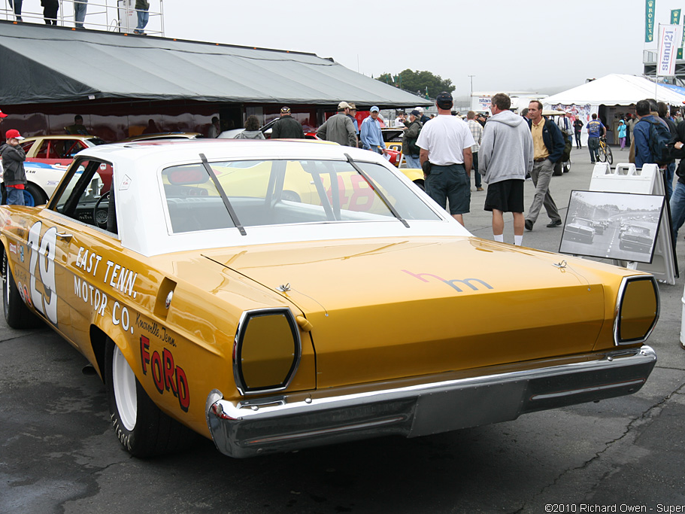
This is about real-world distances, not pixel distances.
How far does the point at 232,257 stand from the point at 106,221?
1.03 m

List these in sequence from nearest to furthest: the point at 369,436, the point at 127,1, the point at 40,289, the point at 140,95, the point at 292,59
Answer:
the point at 369,436
the point at 40,289
the point at 140,95
the point at 127,1
the point at 292,59

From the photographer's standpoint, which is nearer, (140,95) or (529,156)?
(529,156)

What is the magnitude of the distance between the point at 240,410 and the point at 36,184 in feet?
35.9

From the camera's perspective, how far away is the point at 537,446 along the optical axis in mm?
3680

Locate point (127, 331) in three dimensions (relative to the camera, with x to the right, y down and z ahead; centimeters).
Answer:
(-94, 33, 324)

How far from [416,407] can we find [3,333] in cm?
431

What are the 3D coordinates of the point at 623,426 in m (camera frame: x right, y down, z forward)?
(1.49, 0.89, 3.92)

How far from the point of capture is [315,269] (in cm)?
307

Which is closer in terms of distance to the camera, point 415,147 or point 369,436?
point 369,436

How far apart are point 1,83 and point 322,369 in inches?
688

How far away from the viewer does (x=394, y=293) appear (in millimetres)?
2762

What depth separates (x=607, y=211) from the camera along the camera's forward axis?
705cm

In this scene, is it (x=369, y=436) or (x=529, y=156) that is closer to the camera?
(x=369, y=436)

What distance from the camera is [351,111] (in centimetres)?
1461

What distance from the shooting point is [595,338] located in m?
3.06

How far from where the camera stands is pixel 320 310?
2596 millimetres

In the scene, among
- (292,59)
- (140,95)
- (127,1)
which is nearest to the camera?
(140,95)

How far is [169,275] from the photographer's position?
9.86 ft

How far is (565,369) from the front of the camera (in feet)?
9.75

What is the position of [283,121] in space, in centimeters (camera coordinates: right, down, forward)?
(-104, -239, 1309)

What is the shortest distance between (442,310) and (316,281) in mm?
500

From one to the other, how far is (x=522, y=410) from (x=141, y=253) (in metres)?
1.81
